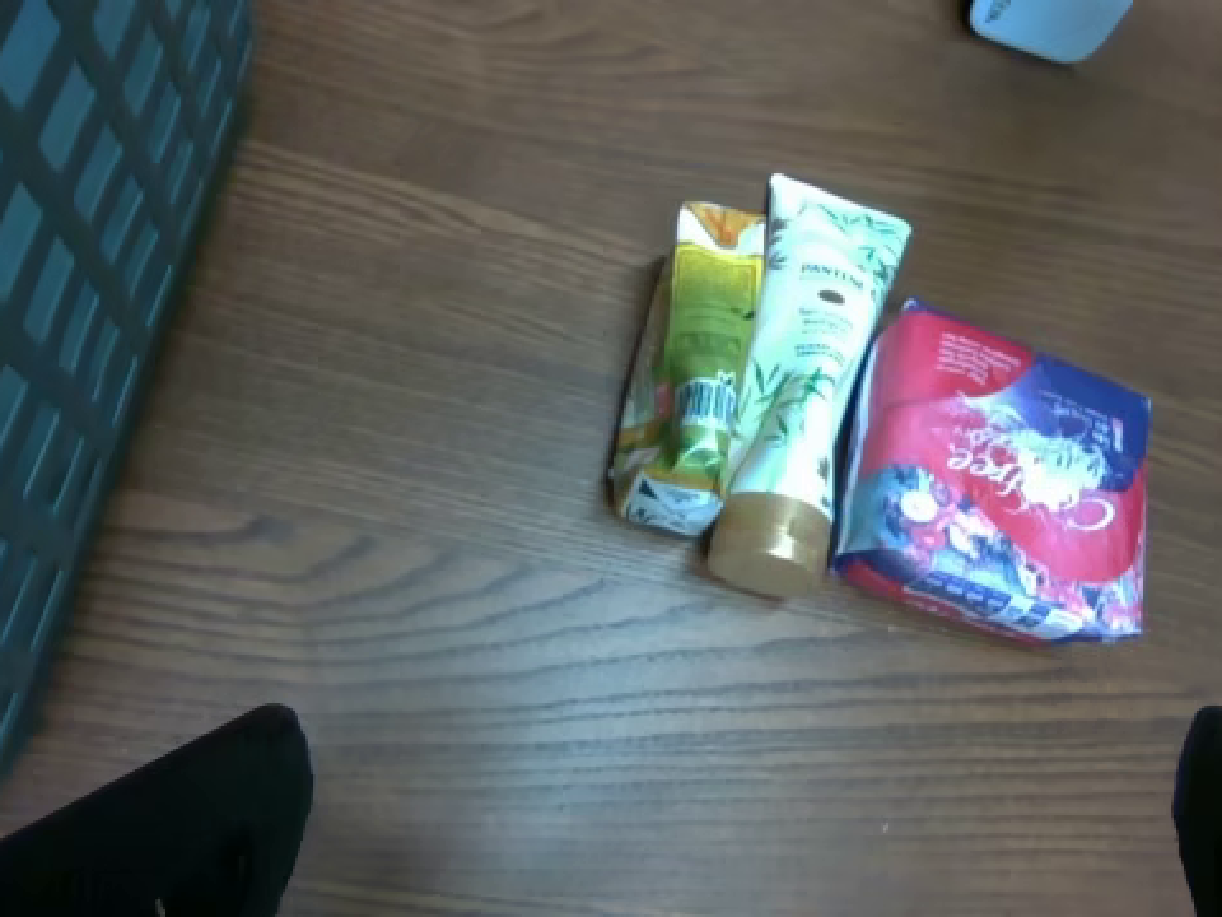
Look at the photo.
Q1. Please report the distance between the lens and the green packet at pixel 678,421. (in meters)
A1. 0.31 m.

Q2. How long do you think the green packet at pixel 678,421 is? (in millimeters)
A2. 138 mm.

